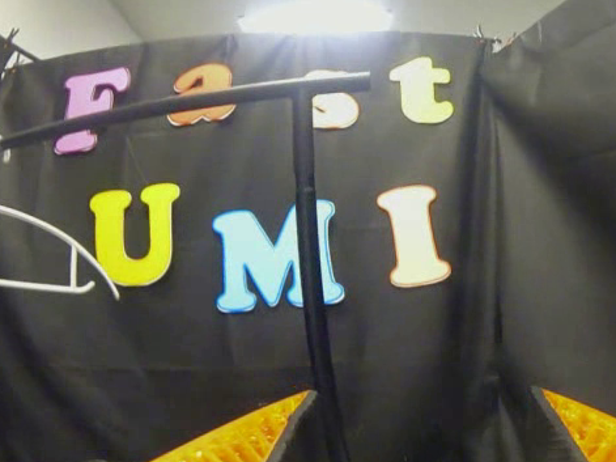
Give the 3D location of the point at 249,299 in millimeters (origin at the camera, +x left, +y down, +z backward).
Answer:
(160, 199, -1085)

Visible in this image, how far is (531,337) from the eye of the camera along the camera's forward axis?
32.26 inches

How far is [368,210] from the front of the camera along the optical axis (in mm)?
1127

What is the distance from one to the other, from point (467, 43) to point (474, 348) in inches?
45.02

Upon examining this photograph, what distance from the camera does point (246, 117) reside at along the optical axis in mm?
1229

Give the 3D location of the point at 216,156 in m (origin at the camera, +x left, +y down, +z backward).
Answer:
(0.278, -0.241, -1.204)

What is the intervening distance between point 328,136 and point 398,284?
0.519m

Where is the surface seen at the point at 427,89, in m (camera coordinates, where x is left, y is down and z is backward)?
(-0.356, -0.508, -1.212)

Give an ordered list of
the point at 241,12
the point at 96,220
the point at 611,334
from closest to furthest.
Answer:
the point at 611,334, the point at 96,220, the point at 241,12

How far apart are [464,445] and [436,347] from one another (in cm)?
37.1

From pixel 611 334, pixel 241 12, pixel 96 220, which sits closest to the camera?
pixel 611 334

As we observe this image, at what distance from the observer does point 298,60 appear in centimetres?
126.7

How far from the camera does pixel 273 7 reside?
2.502 metres

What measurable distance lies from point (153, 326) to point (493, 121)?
46.76 inches

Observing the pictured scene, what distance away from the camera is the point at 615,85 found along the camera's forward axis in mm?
600

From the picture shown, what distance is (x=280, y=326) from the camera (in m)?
1.059

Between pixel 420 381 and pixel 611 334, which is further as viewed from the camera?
pixel 420 381

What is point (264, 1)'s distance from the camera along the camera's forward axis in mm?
2529

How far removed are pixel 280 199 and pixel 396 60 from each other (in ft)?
2.116

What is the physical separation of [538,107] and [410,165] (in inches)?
16.02

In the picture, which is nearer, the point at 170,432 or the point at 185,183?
the point at 170,432

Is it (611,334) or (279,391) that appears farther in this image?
(279,391)

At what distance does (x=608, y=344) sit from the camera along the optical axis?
61.2 centimetres
